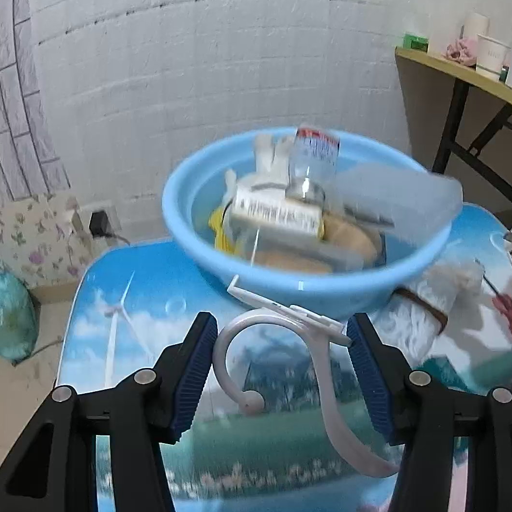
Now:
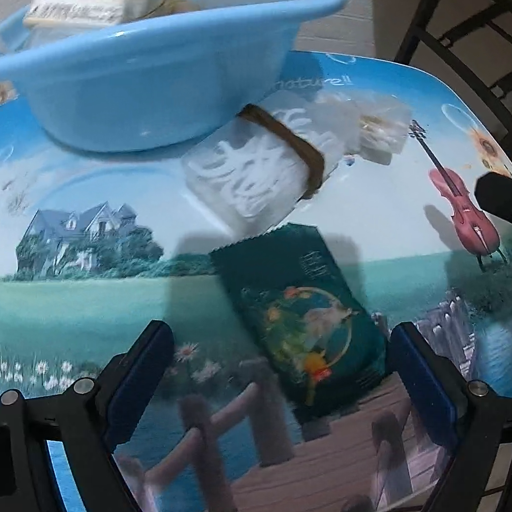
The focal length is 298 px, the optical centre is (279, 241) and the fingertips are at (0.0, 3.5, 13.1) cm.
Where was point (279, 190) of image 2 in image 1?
[427, 339]
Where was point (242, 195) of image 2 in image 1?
[411, 346]
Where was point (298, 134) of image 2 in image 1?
[431, 303]
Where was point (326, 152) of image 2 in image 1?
[446, 312]
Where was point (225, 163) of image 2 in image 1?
[396, 327]
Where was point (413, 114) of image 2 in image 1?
[476, 255]
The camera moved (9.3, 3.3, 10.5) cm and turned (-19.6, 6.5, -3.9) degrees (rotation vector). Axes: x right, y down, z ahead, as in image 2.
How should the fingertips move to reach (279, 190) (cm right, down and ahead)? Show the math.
Same point in image 1: (427, 339)
Lens distortion: too large to triangulate
Depth ≈ 13.5 cm
Right of the camera = (x - centre x) * depth / focal length = (279 - 279) * 13.5 / 298 = 0.0 cm
Down from the camera = (y - centre y) * depth / focal length = (190 - 241) * 13.5 / 298 = -2.3 cm
Offset = (right, down, depth) - fingertips = (0.0, -2.3, 13.5) - (0.0, 3.5, 13.1) = (0.0, -5.8, 0.4) cm
Between the fingers? no
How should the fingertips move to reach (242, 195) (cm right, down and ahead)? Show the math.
Same point in image 1: (411, 346)
Lens distortion: too large to triangulate
Depth ≈ 13.3 cm
Right of the camera = (x - centre x) * depth / focal length = (242 - 279) * 13.3 / 298 = -1.7 cm
Down from the camera = (y - centre y) * depth / focal length = (195 - 241) * 13.3 / 298 = -2.1 cm
Offset = (right, down, depth) - fingertips = (-1.7, -2.1, 13.3) - (0.0, 3.5, 13.1) = (-1.7, -5.6, 0.2) cm
Between the fingers? no
